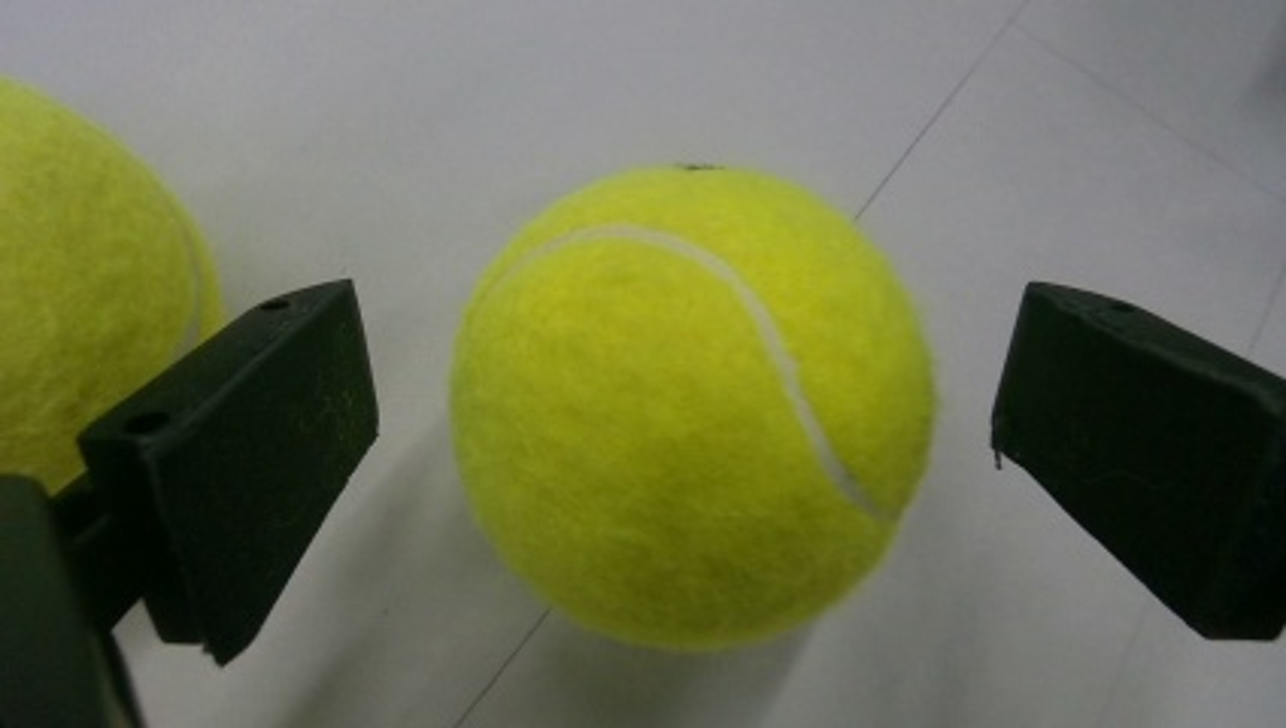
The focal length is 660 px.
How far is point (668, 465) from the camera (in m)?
0.064
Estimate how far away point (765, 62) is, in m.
0.163
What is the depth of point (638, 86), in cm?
15.4
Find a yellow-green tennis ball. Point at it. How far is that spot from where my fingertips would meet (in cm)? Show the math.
Where the fingertips would meet: at (671, 335), depth ≈ 10.8 cm
Yellow-green tennis ball: at (693, 374), depth ≈ 6.4 cm
Ahead = object depth − fingertip depth = 6.4 − 10.8 = -4.4 cm
Right of the fingertips ≈ 0.0 cm
Down from the fingertips ≈ 0.6 cm
Total distance = √(ahead² + right² + down²) = √((-4.4)² + 0.0² + 0.6²) = 4.4 cm
